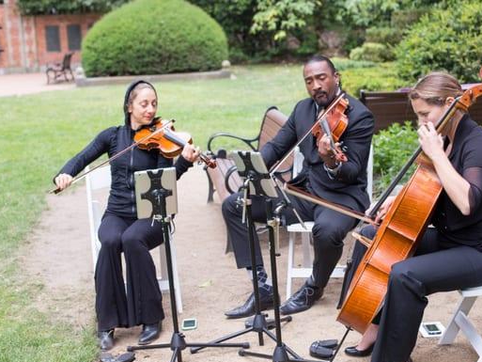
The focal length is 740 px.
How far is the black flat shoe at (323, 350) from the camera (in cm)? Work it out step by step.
Edge pixels: (309, 348), (336, 348)
True span across the line of sight ≈ 14.6 cm
Apparent span = 336 − 309 = 27 px
Depth = focal length × true span ÷ apparent span = 740 × 14.6 ÷ 27 = 400.1 cm
